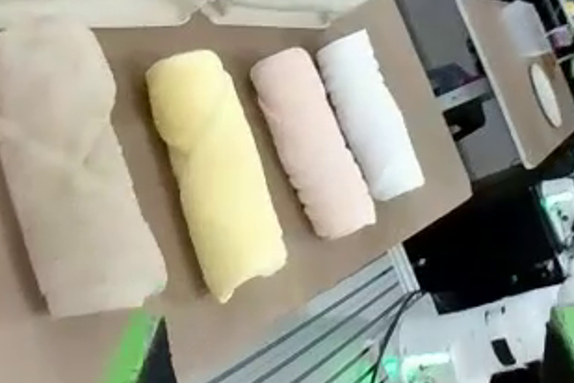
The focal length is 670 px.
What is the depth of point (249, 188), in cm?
57.7
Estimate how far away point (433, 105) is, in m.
1.21
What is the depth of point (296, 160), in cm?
73.7
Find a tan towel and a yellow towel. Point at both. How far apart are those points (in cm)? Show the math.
Tan towel: at (97, 259), depth ~ 40.8 cm
Yellow towel: at (199, 119), depth ~ 57.2 cm
Difference in the image plane ~ 9.9 cm
Depth difference = 57.2 - 40.8 = 16.4 cm
Straight-line distance = sqrt(difference in the image plane**2 + depth difference**2) = sqrt(9.9**2 + 16.4**2) = 19.2 cm
